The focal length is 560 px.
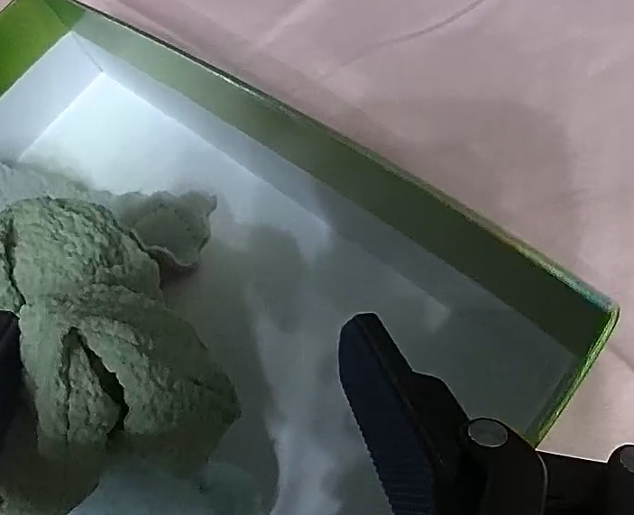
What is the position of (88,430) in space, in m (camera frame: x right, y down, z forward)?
(-0.044, 0.036, 0.102)

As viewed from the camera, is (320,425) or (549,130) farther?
(549,130)

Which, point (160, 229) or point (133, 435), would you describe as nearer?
point (133, 435)

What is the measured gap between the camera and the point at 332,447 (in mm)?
179

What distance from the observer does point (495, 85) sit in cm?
23.2

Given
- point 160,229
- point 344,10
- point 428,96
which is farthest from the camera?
point 344,10

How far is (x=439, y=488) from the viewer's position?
2.96 inches

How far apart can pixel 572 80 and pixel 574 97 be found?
0.033ft

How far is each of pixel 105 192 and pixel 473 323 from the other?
0.17m

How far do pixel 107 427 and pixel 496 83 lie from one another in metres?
0.21

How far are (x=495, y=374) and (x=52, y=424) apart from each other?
0.441ft

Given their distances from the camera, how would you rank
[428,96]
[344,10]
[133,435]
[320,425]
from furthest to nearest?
[344,10] → [428,96] → [320,425] → [133,435]

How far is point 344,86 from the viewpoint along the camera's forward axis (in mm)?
248

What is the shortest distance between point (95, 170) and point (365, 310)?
0.15 metres

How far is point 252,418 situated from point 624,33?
0.792 feet

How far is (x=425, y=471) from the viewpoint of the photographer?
0.08 m

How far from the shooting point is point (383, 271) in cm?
20.1

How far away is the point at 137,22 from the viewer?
0.30 metres

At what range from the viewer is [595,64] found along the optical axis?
0.23 m

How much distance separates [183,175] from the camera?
236mm

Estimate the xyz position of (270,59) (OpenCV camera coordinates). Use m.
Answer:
(-0.021, -0.098, 0.266)

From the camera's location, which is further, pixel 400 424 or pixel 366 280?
pixel 366 280

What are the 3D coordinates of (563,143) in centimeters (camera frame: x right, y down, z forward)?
(10.4, -4.2, 21.2)
